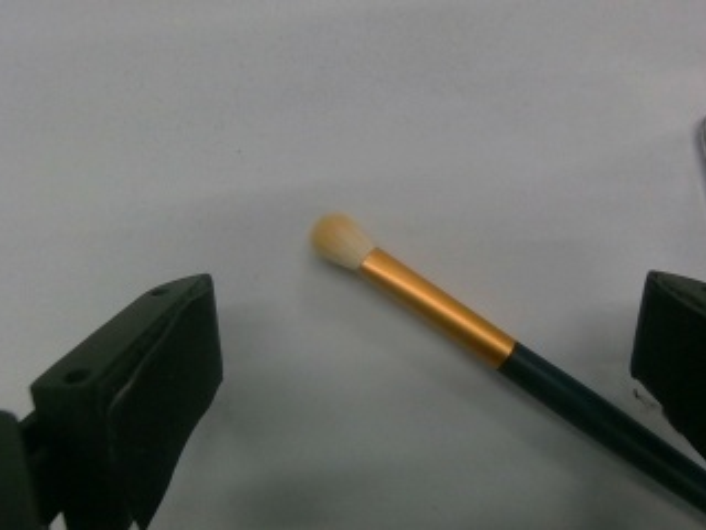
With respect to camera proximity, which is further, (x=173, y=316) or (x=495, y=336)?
(x=495, y=336)

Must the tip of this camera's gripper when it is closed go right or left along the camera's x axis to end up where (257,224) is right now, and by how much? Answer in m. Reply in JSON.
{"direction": "left", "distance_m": 0.038}

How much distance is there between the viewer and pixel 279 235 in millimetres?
112

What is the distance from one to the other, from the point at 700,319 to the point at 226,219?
0.312ft

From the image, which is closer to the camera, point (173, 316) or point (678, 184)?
point (173, 316)

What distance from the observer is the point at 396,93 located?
12.1 centimetres

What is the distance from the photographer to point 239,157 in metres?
0.118

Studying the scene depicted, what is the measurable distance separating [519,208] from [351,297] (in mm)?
45

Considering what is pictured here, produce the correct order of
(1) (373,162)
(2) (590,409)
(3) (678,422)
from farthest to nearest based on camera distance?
(1) (373,162)
(2) (590,409)
(3) (678,422)

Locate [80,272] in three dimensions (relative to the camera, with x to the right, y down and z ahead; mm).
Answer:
(-62, 2, 112)

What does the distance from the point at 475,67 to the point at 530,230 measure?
4.6 cm

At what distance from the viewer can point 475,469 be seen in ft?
0.317

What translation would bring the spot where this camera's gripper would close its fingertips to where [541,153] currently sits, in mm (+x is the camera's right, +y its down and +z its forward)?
(30, -35, 2)

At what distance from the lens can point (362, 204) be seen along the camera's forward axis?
11.3 cm

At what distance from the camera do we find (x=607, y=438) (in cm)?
9.5

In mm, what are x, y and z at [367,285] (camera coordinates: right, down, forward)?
(3, 5, 108)

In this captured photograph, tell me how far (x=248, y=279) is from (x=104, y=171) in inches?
1.79

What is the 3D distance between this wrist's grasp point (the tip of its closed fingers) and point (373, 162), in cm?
3.4

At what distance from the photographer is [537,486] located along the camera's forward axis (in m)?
0.095

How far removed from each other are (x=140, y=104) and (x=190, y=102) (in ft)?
0.042

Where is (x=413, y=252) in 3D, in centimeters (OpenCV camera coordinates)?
(1.4, -0.3, 10.9)

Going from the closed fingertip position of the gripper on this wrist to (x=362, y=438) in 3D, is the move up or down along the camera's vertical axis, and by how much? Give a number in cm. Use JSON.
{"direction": "down", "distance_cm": 2.9}

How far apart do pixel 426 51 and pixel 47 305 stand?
11.0 cm

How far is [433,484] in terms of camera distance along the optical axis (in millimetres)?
96

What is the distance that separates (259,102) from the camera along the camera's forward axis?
12.2 cm

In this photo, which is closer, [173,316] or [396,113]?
[173,316]

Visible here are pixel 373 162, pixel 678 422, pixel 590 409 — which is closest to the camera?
pixel 678 422
